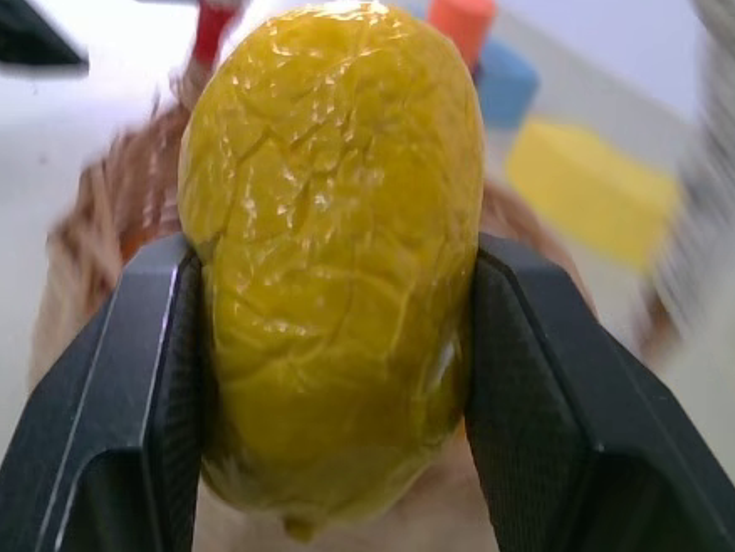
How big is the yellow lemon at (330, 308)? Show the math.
True span ≈ 6.6 cm
Edges: (330, 5), (330, 522)
Apparent span = 522 - 5 = 517 px
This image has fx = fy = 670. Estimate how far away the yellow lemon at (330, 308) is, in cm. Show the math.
Distance from the camera = focal length · true span / apparent span = 670 · 6.6 / 517 = 8.6 cm
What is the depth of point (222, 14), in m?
0.228
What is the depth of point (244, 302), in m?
0.076
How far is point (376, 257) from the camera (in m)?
0.075
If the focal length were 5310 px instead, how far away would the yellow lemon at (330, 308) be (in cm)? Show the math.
Distance from the camera = focal length · true span / apparent span = 5310 · 6.6 / 517 = 67.8 cm
